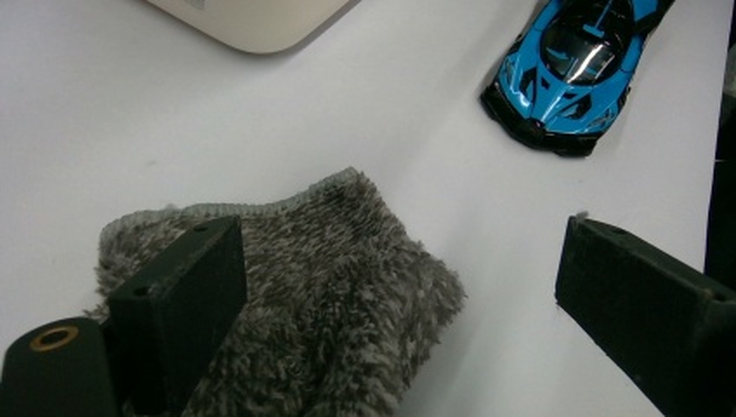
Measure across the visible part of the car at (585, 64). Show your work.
Physical size ≈ 6.4 cm
Opposite edges: (528, 30), (628, 90)
Size in the image = √((628 - 528)² + (90 - 30)²) = 117 px
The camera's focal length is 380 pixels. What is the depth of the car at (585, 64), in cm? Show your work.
Distance = focal length · physical size / size in the image = 380 · 6.4 / 117 = 20.8 cm
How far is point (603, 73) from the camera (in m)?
0.203
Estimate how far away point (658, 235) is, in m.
0.187
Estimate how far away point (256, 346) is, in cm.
10.8
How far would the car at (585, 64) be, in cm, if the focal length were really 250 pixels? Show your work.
Distance = focal length · physical size / size in the image = 250 · 6.4 / 117 = 13.7 cm
